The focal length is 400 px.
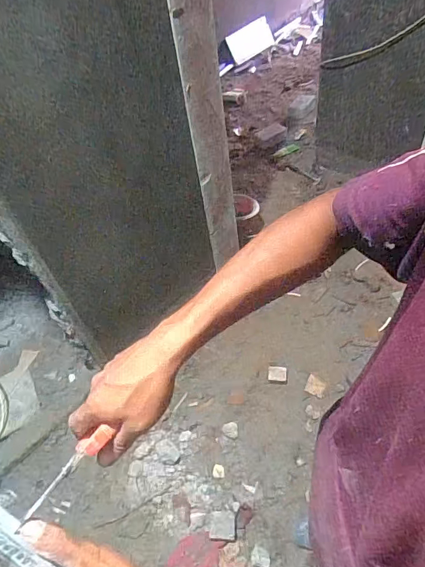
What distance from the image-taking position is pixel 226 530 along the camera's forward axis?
4.209ft

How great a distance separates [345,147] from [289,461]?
197.7 cm

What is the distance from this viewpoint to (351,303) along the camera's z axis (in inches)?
71.14

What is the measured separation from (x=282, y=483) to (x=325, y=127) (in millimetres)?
2063

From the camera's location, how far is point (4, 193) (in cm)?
103.3

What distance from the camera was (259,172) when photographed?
2750 millimetres

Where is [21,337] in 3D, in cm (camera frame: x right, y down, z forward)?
(-100.5, 28.2, 210.8)

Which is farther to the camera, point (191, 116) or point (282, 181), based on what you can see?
point (282, 181)

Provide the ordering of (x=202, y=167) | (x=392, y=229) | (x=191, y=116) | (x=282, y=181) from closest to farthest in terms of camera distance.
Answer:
1. (x=392, y=229)
2. (x=191, y=116)
3. (x=202, y=167)
4. (x=282, y=181)

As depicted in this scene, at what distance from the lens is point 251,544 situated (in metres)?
1.257

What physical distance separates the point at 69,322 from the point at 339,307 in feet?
3.733

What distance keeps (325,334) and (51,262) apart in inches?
45.18

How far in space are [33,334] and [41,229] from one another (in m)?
1.167

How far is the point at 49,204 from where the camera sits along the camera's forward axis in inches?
43.78

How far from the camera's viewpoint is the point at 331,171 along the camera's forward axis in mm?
2736

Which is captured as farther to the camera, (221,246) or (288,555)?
(221,246)

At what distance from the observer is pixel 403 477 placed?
0.272 metres

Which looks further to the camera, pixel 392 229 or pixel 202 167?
pixel 202 167

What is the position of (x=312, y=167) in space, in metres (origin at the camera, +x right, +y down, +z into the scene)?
(0.678, -0.783, 2.704)

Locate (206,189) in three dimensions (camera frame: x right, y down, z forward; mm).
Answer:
(-26, -393, 1669)

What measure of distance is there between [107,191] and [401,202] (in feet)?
3.293

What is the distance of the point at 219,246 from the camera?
1891mm

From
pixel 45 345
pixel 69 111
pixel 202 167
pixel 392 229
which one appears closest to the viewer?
pixel 392 229
